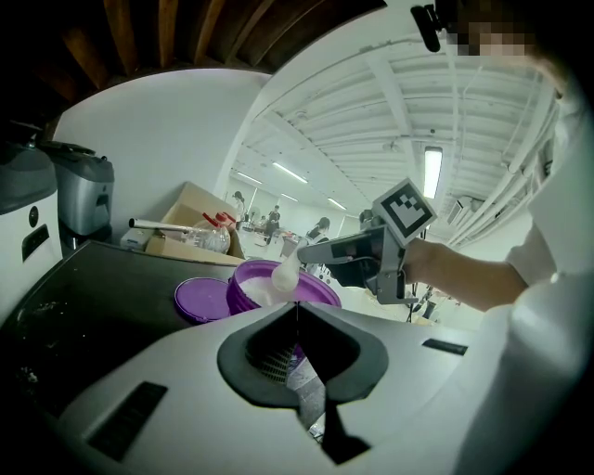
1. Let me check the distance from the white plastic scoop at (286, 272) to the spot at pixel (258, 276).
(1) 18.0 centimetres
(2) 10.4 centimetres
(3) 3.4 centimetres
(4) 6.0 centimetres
4
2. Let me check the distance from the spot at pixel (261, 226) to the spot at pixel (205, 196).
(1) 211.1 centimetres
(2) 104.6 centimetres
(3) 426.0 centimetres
3
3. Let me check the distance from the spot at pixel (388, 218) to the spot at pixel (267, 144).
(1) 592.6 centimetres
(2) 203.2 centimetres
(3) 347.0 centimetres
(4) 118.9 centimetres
3
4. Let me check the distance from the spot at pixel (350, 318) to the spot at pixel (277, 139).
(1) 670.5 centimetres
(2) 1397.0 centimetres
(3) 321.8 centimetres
3
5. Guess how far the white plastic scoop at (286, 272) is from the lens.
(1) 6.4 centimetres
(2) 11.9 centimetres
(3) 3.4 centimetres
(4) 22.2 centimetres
4
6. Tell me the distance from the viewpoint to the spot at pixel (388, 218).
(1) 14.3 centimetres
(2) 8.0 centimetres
1
